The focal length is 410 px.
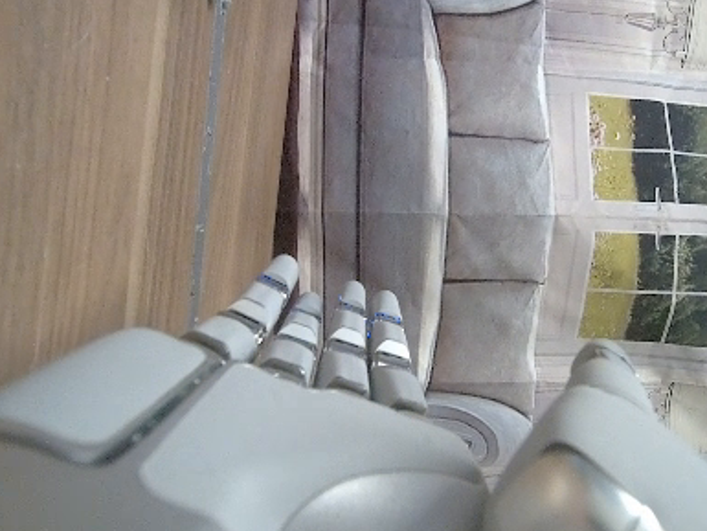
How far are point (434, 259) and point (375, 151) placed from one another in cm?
15.8

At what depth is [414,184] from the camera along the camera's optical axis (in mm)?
557

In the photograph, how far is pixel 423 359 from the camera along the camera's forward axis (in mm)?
570

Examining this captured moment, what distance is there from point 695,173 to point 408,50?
17.80 inches

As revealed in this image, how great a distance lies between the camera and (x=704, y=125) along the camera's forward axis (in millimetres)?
556

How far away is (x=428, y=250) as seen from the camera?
1.841 feet

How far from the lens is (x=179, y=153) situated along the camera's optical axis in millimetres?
286

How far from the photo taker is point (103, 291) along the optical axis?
0.719 ft

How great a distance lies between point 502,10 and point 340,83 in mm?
252

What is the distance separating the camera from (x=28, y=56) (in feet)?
0.54

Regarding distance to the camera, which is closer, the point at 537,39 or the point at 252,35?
the point at 252,35

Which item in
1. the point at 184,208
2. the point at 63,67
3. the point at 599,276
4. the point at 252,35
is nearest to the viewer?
the point at 63,67

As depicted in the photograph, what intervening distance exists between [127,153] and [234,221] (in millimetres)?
181

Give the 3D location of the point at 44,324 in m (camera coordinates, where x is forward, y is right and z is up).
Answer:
(0.183, -0.119, -0.023)

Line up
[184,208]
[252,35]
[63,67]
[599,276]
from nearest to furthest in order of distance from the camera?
[63,67]
[184,208]
[252,35]
[599,276]

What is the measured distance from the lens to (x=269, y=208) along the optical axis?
1.796ft

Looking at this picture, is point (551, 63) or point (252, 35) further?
point (551, 63)

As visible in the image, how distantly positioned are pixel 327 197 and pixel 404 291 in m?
0.16

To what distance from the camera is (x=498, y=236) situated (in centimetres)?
55.1

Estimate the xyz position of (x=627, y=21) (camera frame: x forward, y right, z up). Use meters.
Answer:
(0.574, 0.411, 0.337)

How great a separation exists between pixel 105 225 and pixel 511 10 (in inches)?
23.36

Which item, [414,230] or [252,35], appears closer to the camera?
[252,35]

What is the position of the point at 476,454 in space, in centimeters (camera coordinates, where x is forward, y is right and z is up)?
(55.2, 18.0, -25.3)
